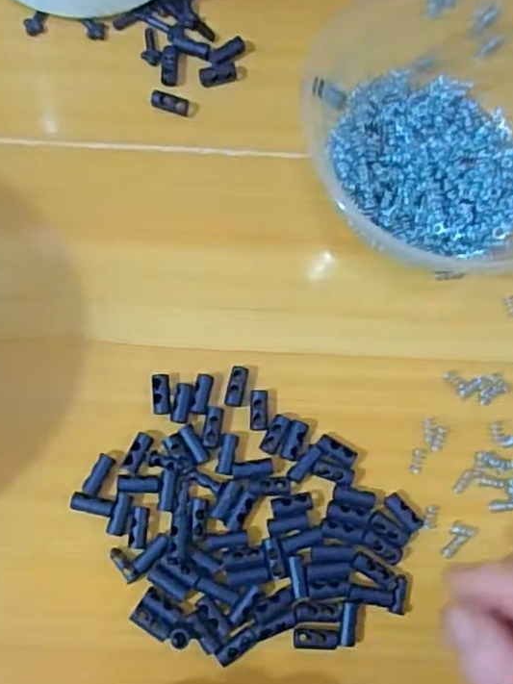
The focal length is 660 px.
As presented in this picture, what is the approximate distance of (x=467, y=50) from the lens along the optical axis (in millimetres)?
357

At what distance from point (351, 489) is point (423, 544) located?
1.60 inches

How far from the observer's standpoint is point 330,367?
31.6cm

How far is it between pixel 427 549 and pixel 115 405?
154mm

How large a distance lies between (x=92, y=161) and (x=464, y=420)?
221 millimetres

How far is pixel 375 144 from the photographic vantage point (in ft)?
1.05

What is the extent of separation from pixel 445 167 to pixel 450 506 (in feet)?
0.53

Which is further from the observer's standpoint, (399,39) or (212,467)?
(399,39)

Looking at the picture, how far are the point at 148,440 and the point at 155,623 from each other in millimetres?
78

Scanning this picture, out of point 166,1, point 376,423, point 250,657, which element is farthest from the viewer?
point 166,1

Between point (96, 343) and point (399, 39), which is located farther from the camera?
point (399, 39)

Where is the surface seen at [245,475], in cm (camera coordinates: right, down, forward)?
(-0.5, 6.0, 28.9)

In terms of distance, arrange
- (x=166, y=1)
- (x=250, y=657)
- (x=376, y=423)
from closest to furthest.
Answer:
(x=250, y=657) → (x=376, y=423) → (x=166, y=1)

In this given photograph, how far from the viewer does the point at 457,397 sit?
309mm

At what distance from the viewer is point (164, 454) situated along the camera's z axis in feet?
0.95

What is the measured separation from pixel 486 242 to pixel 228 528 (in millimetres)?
176

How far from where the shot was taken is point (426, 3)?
363mm

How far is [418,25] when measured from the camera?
1.183 feet

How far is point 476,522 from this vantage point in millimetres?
297

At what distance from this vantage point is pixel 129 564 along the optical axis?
0.28 m

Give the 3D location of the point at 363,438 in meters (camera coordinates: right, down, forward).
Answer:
(0.049, 0.045, 0.303)

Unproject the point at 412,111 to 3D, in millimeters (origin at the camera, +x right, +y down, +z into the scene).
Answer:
(75, -111, 330)

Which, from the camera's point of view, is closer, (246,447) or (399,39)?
(246,447)
